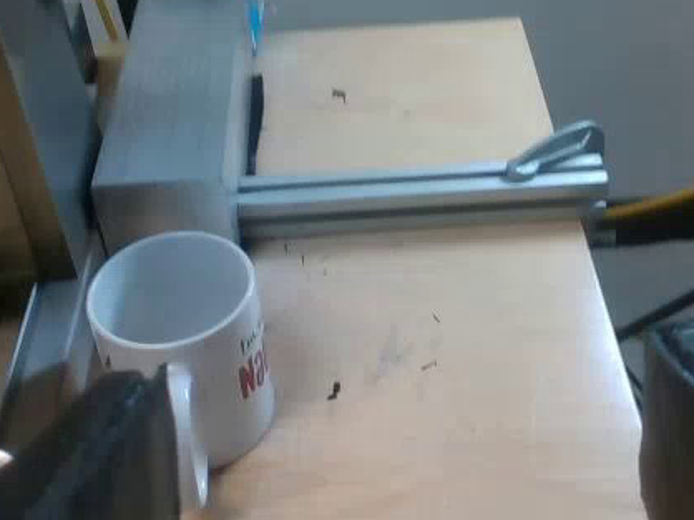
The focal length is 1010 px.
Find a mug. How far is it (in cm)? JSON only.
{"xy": [173, 326], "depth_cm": 55.3}
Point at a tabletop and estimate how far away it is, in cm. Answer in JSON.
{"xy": [464, 343], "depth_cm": 59.0}
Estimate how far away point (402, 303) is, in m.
0.618
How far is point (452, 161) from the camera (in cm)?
72.7
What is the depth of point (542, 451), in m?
0.529
